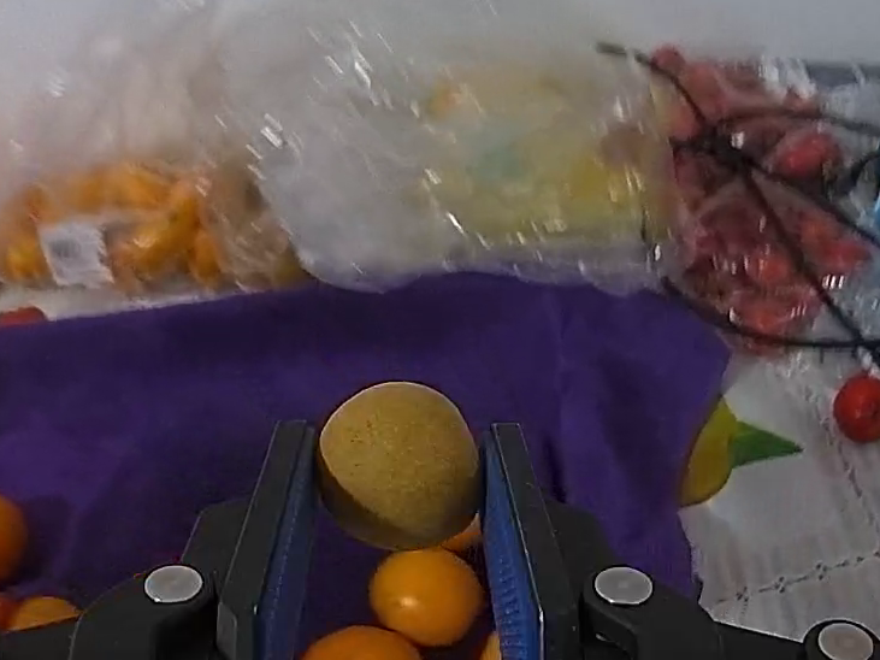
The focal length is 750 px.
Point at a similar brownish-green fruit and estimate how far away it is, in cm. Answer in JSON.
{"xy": [400, 478], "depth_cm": 10.6}
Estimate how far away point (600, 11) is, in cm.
41.7
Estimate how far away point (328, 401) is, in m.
0.312
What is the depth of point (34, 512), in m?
0.290
